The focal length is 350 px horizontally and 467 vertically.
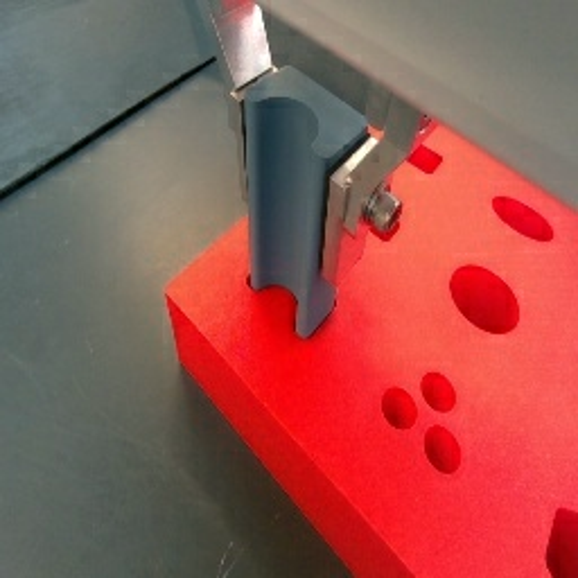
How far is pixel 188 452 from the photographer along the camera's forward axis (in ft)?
0.615

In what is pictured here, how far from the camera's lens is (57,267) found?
24.4cm

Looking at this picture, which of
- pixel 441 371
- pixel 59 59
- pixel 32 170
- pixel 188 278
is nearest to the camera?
pixel 441 371

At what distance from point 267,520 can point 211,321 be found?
3.12 inches

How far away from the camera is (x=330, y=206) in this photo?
115 millimetres

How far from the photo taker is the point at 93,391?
0.200m

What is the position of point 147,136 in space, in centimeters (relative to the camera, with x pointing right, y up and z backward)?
(-12.7, 10.8, -33.1)

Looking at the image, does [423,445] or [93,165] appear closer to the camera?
[423,445]

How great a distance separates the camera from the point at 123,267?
0.815 ft

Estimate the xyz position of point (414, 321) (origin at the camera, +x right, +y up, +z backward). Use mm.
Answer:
(65, -12, -174)

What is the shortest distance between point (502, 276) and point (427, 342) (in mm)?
63

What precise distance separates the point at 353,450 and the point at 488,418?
6.1 centimetres

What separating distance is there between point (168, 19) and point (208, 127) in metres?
0.118

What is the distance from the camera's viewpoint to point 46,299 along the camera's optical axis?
230 mm

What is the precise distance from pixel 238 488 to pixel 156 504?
40 millimetres

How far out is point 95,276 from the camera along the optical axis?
0.795ft

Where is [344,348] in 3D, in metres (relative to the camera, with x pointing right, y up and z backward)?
(0.029, -0.021, -0.163)

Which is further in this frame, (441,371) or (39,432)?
(39,432)

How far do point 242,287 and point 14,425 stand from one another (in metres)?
0.136

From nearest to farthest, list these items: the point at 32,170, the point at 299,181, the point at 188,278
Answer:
the point at 299,181 < the point at 188,278 < the point at 32,170

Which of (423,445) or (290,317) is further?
(290,317)

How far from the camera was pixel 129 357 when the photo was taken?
0.213m

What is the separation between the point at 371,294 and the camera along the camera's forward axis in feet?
0.592
